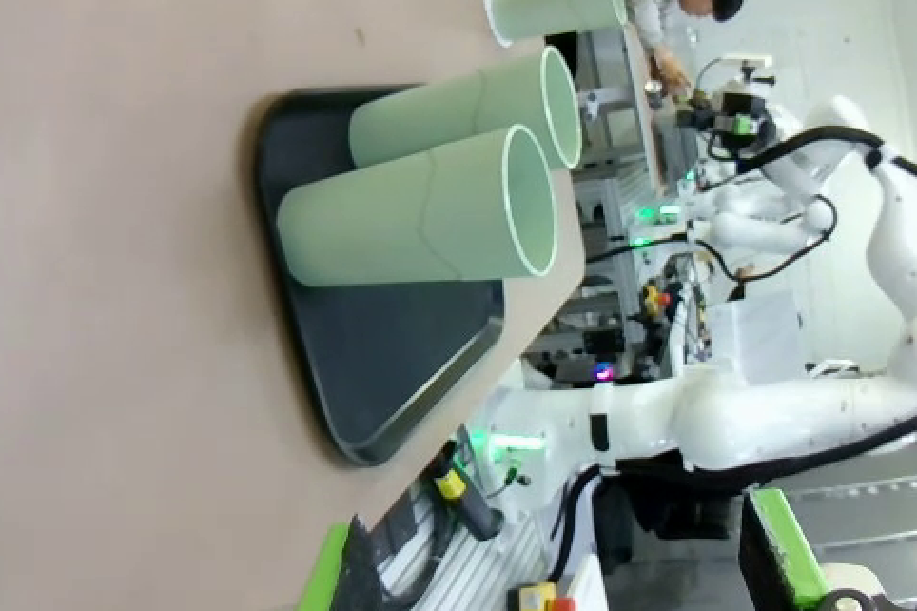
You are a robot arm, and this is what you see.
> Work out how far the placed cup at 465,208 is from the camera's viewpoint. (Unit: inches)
14.0 inches
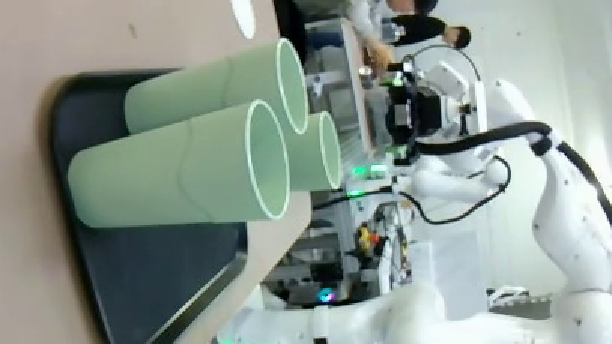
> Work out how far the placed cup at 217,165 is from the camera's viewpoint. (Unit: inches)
14.0 inches
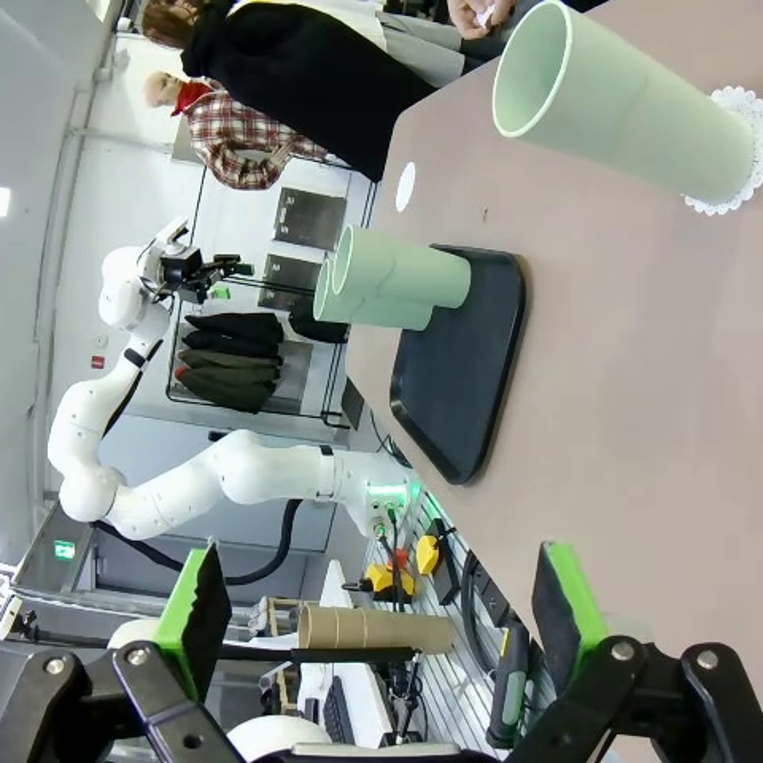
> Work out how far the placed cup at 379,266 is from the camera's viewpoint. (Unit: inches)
25.6 inches
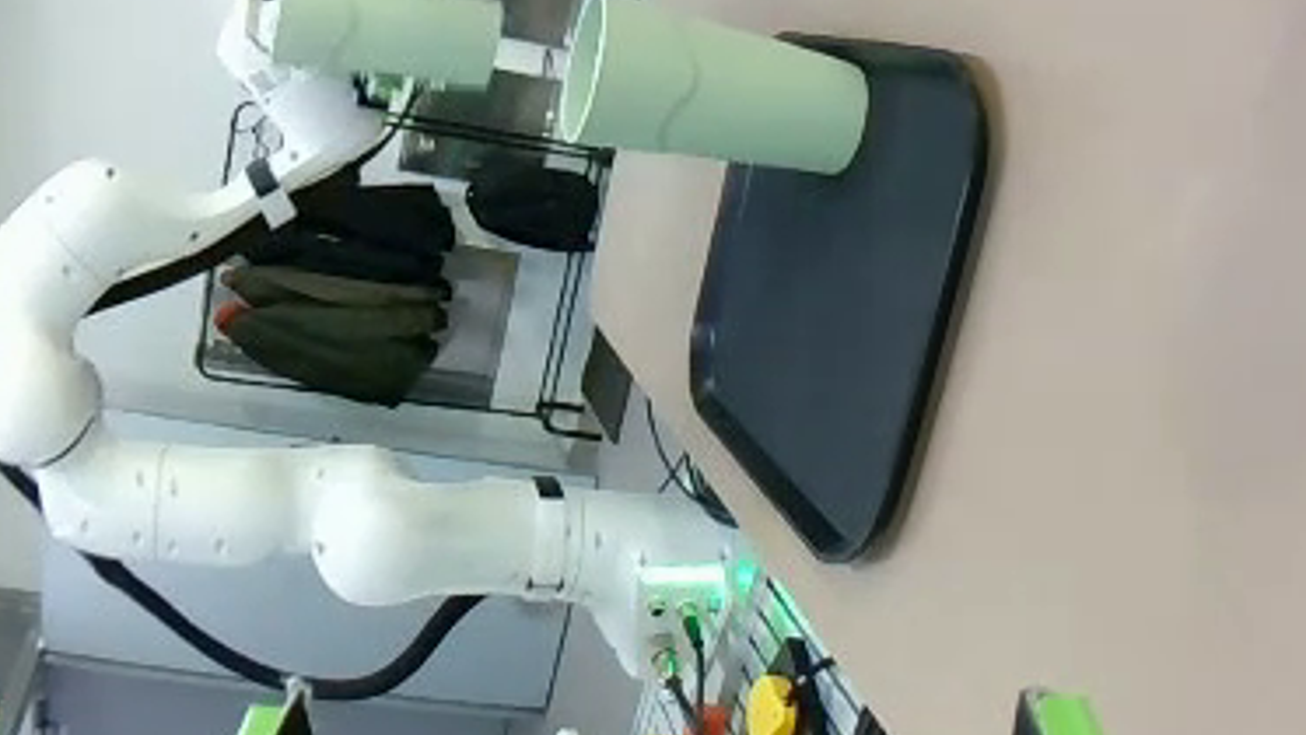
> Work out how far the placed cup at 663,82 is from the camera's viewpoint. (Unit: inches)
25.6 inches
